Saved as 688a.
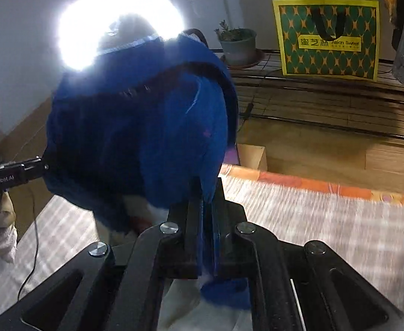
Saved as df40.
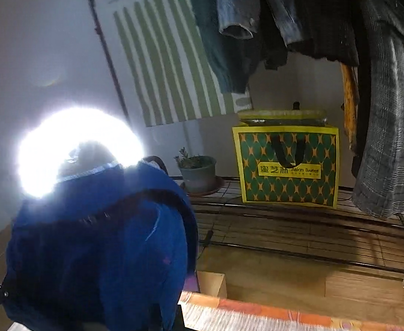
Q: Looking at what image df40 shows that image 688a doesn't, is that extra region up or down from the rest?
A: up
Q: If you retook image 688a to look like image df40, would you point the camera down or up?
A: up
